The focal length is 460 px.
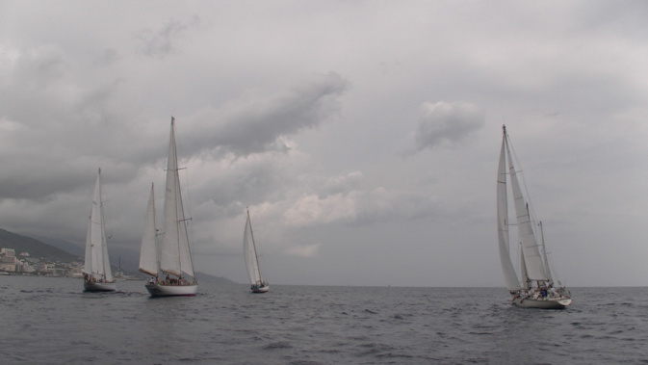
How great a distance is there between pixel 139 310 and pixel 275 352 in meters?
26.6

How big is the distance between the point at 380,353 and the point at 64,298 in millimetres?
54416

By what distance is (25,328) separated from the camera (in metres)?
29.1

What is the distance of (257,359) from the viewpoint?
855 inches

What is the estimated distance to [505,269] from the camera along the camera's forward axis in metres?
53.1

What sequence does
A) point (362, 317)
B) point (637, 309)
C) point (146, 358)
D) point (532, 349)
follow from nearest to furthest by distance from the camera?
1. point (146, 358)
2. point (532, 349)
3. point (362, 317)
4. point (637, 309)

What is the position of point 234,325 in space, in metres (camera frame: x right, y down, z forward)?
(-6.81, 10.92, 34.97)

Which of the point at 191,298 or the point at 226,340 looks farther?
the point at 191,298

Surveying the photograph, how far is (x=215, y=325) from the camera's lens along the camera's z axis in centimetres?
3491

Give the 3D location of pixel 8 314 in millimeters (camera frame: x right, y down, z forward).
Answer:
(-25404, 10611, 36969)

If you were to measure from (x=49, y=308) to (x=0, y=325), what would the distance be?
1470cm

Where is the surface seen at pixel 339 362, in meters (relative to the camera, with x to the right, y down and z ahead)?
(0.72, 8.45, 21.56)

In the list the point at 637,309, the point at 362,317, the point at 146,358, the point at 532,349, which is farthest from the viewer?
the point at 637,309

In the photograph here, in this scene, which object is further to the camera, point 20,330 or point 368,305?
point 368,305

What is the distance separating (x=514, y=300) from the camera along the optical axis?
54812mm

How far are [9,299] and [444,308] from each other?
175 feet

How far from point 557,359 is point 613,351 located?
5.77 meters

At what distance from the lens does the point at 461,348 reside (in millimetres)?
26297

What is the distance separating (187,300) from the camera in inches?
2340

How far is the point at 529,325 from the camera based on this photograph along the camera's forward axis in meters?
37.2

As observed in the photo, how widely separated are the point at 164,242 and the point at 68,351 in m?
42.6

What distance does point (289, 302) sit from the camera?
224 ft
